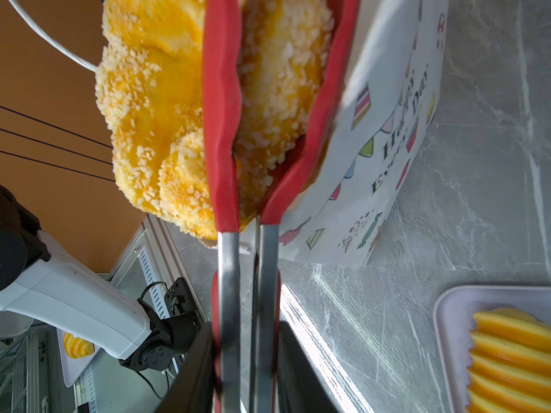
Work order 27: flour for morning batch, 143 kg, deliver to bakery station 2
If you measured straight from the sesame bun at (144, 107) to point (222, 130) with a ruler, what would you get in millimeters? No need to be exact. Digits only. 47
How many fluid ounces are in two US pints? Two US pints are 32 US fluid ounces.
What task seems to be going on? A piece of bread is being moved with a gripper, apparently into or out of a paper bag.
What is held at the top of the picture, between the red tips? Bread
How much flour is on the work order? The work order lists 143 kg of flour.
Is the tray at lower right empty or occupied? Occupied
